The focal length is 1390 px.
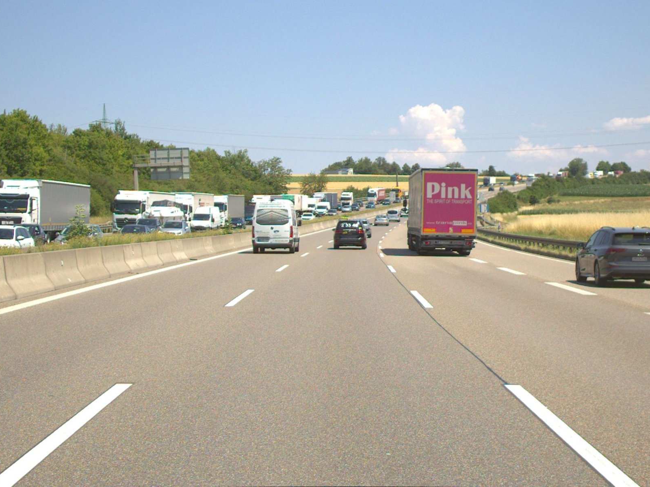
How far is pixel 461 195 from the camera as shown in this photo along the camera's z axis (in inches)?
2437

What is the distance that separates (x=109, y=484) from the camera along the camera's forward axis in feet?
26.3

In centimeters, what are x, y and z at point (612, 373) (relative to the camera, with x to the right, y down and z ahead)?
(293, 132, 1416)

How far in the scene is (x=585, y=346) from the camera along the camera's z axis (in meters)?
17.1

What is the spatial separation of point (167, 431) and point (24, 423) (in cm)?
112

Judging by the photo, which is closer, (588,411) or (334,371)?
(588,411)

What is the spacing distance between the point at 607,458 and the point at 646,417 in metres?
2.01

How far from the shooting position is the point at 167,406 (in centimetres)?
1140

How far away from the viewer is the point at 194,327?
19514 mm

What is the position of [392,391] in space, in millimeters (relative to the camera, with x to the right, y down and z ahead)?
(604, 1316, 12458)

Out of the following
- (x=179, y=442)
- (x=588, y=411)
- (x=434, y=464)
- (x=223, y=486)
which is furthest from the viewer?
(x=588, y=411)

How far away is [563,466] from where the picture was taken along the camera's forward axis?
28.3 ft

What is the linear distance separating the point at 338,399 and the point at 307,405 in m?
0.45

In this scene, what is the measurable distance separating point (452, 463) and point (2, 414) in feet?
12.8

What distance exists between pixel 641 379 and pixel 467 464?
5397 mm

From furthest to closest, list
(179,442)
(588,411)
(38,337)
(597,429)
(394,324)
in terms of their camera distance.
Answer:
(394,324), (38,337), (588,411), (597,429), (179,442)

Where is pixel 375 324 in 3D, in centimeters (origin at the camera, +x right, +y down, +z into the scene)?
(73, 116, 2006)

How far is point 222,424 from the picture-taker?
1042 cm

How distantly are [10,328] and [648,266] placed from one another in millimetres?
17389

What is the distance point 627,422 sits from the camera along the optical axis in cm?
1060

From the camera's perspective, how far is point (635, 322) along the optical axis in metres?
21.2

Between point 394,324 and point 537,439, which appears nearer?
point 537,439
